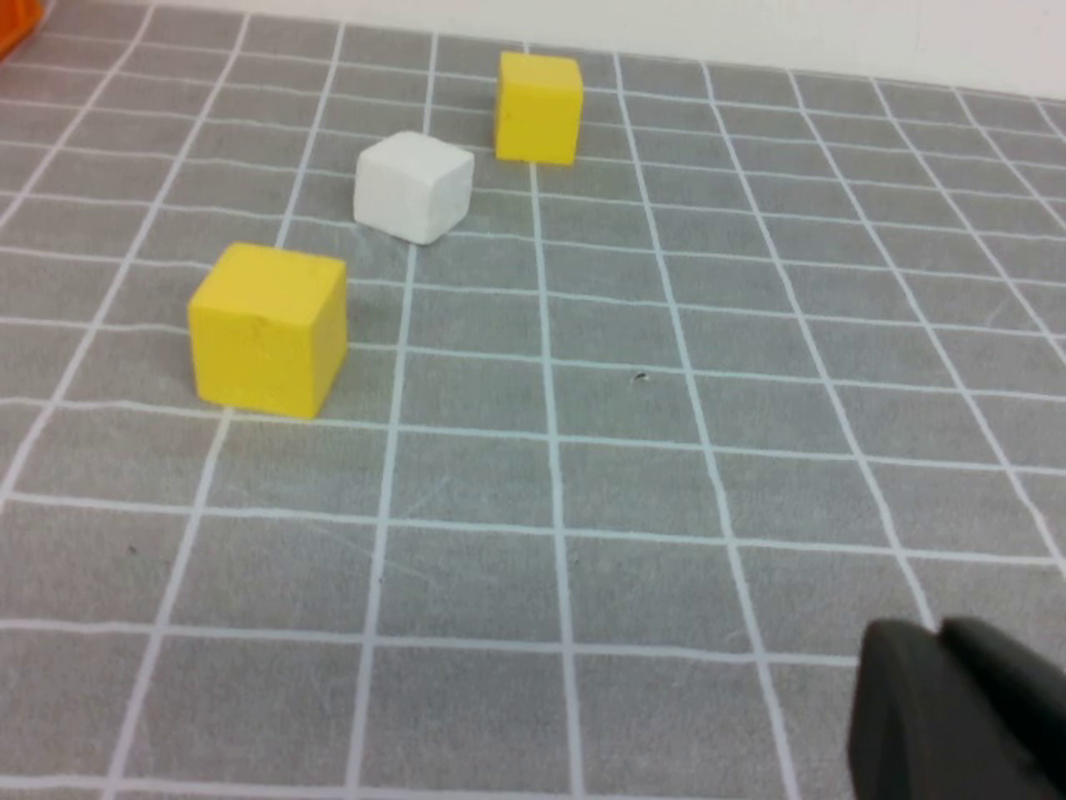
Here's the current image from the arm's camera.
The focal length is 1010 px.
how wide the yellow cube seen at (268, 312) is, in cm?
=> 5.0 cm
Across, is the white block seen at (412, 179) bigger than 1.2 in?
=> Yes
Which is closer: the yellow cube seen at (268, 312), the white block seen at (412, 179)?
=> The yellow cube
